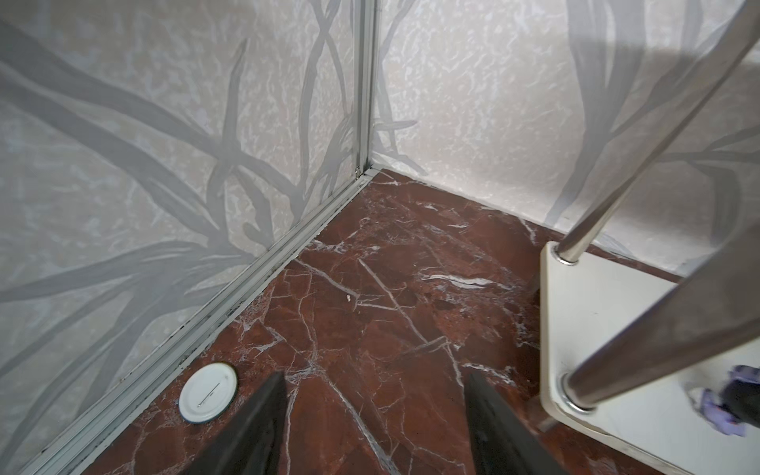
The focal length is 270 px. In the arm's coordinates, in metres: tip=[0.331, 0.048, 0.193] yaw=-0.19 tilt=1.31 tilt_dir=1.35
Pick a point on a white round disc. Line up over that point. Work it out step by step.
White round disc: at (208, 392)
Going straight down, the gripper lands: below the picture
Gap right in the picture ≈ -0.139 m
Gap up in the picture ≈ 0.056 m
Picture right, in the arm's axes = (cos(yaw), sin(yaw)) = (cos(-0.19), sin(-0.19)) = (0.982, -0.189)
Picture up, in the arm's axes = (-sin(yaw), cos(yaw)) = (0.189, 0.982)
Move = gap right × picture right + gap up × picture up = -0.139 × (0.982, -0.189) + 0.056 × (0.189, 0.982) = (-0.126, 0.081) m
New position = tip + move = (0.331, 0.048) + (-0.126, 0.081) = (0.205, 0.129) m
Distance to move = √((-0.126)² + 0.081²) = 0.150 m
Lined up to begin with (within 0.02 m)? 0.150 ≥ 0.02, so no
